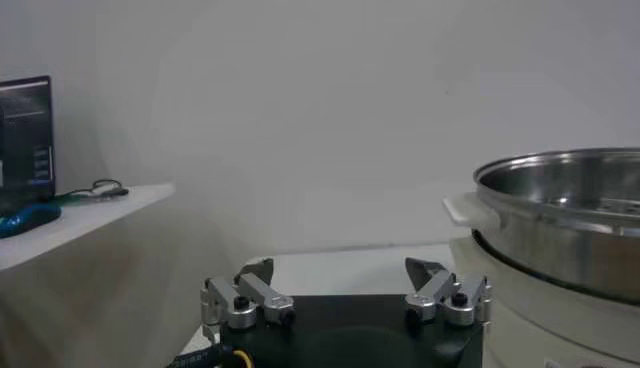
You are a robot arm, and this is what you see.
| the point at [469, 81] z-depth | 65.1 cm |
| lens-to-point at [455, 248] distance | 42.2 cm |
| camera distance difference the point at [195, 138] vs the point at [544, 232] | 47.7 cm |
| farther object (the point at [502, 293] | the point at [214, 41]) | The point at [214, 41] |
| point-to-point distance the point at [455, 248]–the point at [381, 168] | 32.1 cm |
